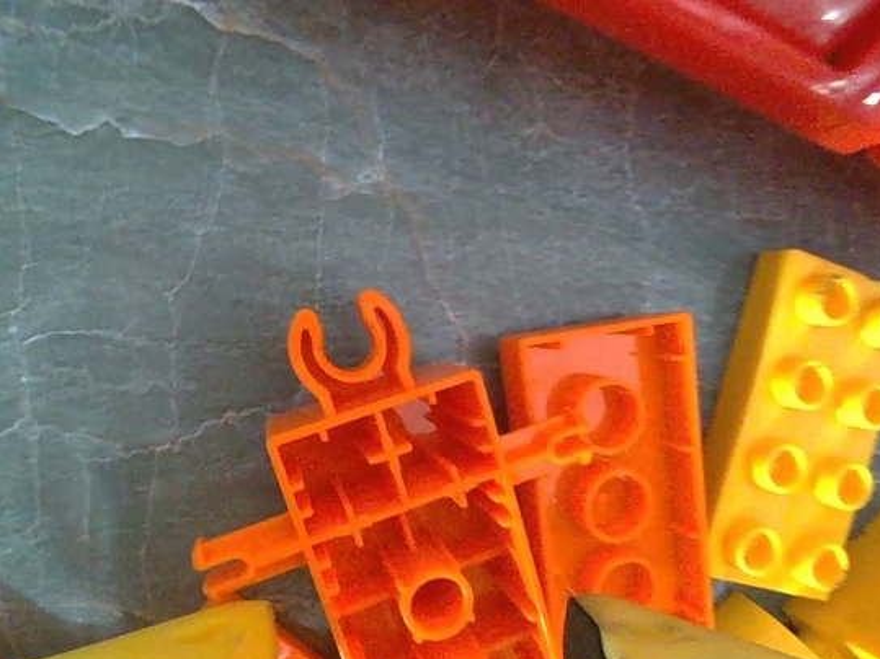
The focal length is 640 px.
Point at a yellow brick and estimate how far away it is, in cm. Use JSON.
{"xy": [808, 442], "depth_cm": 12.2}
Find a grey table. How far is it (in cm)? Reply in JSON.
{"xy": [92, 245], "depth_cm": 10.0}
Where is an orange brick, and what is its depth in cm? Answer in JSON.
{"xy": [417, 540], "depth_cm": 9.6}
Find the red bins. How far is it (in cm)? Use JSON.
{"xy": [760, 67], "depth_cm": 8.6}
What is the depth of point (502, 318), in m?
0.116
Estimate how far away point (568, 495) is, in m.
0.109
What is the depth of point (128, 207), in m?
0.100
